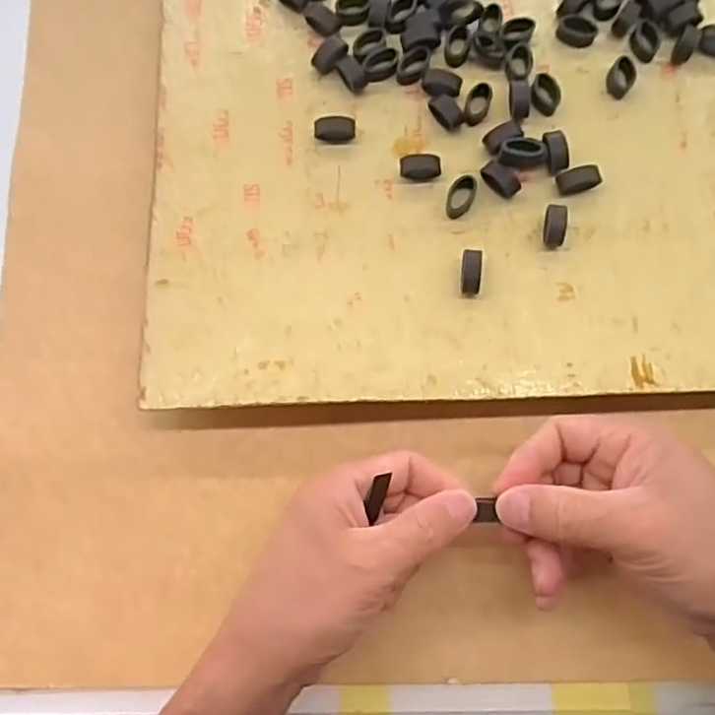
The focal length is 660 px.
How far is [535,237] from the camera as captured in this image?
13.75 inches

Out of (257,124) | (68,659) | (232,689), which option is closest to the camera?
(232,689)

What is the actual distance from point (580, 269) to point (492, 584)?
16.7 centimetres

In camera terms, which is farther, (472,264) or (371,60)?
(371,60)

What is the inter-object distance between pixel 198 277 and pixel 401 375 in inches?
4.70

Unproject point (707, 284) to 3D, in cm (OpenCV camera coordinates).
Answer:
(18.2, -3.8, 34.3)

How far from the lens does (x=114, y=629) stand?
0.33 meters

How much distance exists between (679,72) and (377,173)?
181 millimetres

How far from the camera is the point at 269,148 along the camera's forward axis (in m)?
0.37

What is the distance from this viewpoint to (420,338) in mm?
337

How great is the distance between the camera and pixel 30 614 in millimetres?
337

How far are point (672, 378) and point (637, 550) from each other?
10.4cm

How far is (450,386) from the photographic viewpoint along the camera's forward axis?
0.33 meters

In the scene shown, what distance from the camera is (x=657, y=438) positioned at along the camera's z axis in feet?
0.92

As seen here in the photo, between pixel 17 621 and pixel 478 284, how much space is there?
0.951 feet

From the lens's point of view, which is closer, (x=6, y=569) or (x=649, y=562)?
(x=649, y=562)

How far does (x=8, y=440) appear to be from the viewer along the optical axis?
353mm

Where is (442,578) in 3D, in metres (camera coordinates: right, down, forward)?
(0.043, 0.111, 0.331)

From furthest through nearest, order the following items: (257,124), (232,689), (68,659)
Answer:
(257,124)
(68,659)
(232,689)

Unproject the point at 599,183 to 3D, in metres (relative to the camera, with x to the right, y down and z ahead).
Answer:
(0.129, -0.093, 0.354)

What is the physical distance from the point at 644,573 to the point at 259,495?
18.4 cm

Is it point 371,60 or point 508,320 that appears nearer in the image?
point 508,320

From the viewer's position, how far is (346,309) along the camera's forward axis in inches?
13.50
